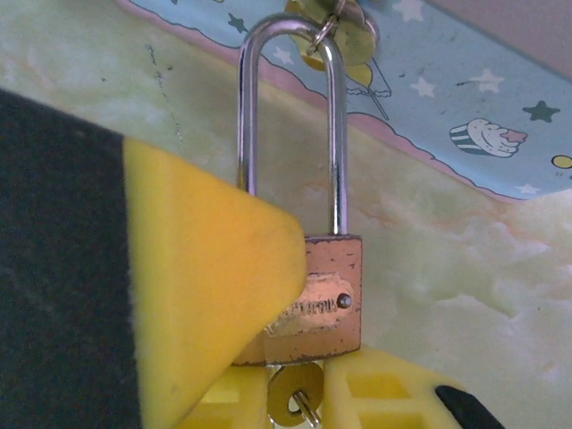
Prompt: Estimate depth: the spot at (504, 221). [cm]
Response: ~12.1 cm

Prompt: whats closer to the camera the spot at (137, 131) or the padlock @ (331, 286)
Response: the padlock @ (331, 286)

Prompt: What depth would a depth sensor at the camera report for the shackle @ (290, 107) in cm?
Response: ~12.2 cm

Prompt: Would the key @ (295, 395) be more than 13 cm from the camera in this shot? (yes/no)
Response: no

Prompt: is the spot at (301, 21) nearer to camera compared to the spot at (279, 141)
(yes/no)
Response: yes

